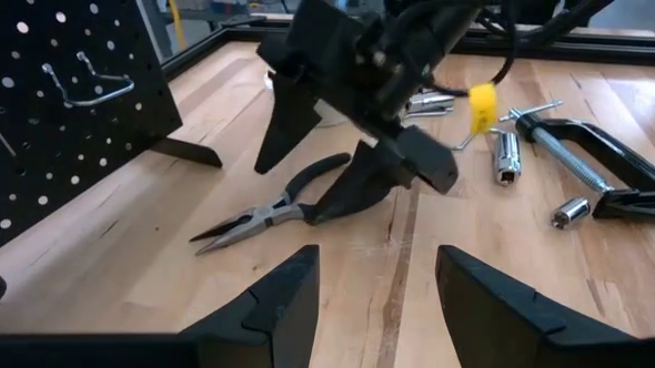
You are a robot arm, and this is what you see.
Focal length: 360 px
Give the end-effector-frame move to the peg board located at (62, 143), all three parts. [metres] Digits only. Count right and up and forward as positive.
[-0.219, 0.008, 0.159]
